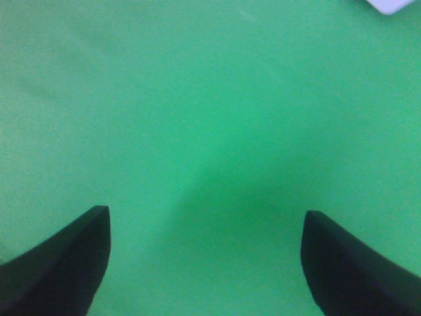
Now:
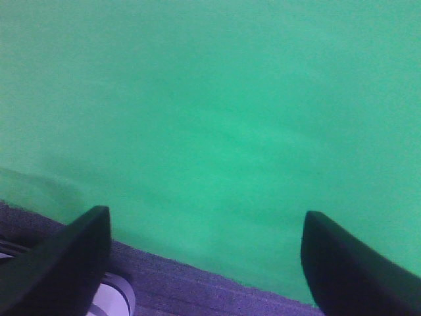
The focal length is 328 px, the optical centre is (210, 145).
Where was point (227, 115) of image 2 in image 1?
hidden
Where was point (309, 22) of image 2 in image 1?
out of view
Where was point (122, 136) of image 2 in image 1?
[191, 270]
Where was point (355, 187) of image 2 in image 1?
out of view
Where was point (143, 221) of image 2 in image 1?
out of view
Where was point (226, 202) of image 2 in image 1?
out of view
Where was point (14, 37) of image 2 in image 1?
[92, 76]
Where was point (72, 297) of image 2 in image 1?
on the gripper
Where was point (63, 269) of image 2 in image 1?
on the gripper
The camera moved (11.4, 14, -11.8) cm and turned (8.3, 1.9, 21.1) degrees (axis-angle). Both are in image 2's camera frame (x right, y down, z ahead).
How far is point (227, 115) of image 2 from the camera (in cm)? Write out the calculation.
Same point in image 1: hidden, so can't triangulate
Depth by eye ≈ 37.1 cm
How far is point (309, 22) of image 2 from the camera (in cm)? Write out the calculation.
Same point in image 1: out of view, so can't triangulate
Depth by eye ≈ 40.8 cm
